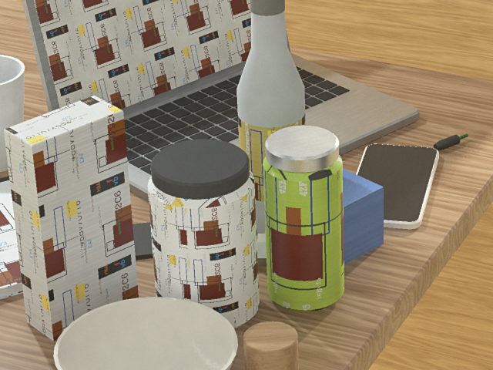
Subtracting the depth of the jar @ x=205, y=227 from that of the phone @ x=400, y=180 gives 0.26 meters.
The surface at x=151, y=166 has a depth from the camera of 1.39 meters.
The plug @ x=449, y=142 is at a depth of 1.69 meters.
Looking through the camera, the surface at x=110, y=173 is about 1.40 meters away.
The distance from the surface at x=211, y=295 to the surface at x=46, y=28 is 0.42 meters.
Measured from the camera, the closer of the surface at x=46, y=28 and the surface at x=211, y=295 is the surface at x=211, y=295.
